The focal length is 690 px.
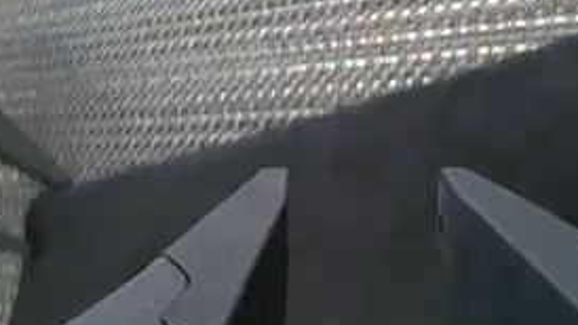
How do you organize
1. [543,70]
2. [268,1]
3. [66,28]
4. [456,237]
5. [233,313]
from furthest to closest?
1. [66,28]
2. [268,1]
3. [543,70]
4. [456,237]
5. [233,313]

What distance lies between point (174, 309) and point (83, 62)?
0.236m

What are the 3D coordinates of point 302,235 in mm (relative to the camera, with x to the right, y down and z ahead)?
(4, 21, 205)

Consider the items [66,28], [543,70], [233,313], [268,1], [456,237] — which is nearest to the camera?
[233,313]

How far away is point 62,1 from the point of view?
0.303 m

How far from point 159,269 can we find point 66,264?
0.200 metres

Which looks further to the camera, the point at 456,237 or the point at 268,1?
the point at 268,1

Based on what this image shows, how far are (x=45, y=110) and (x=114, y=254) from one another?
0.080 meters

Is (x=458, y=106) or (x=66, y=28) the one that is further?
(x=66, y=28)

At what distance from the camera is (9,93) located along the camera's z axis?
31.0cm

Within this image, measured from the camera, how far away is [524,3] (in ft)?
0.588

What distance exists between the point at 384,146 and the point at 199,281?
13.0cm

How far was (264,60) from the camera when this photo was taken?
0.228 m

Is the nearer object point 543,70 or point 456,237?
point 456,237

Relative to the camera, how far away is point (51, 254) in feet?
0.876

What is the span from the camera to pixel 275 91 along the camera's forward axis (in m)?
0.223

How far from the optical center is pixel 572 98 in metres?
0.167

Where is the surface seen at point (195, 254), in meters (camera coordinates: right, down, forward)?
(-0.010, 0.010, 0.078)

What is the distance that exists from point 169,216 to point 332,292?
6.9cm

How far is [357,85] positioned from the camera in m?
0.205

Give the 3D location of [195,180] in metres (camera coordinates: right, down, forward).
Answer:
(-0.031, 0.005, 0.234)

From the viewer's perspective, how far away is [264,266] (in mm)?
81
